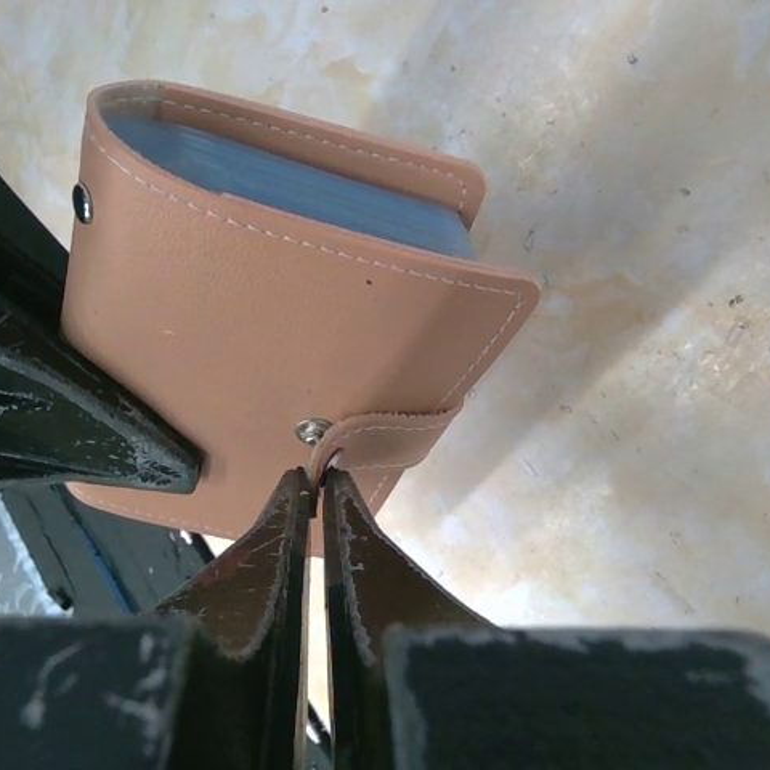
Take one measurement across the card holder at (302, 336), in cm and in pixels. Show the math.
Physical size ≈ 7.9 cm
Edges: (66, 284), (486, 368)
Size in the image = √((486 - 66)² + (368 - 284)²) = 428 px
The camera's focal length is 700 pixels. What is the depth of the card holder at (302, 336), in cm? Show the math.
Depth = focal length · physical size / size in the image = 700 · 7.9 / 428 = 12.9 cm
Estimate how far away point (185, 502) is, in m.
0.165
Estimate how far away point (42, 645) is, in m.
0.033
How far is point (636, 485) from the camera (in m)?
0.177
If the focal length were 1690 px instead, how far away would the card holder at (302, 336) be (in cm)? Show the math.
Depth = focal length · physical size / size in the image = 1690 · 7.9 / 428 = 31.2 cm
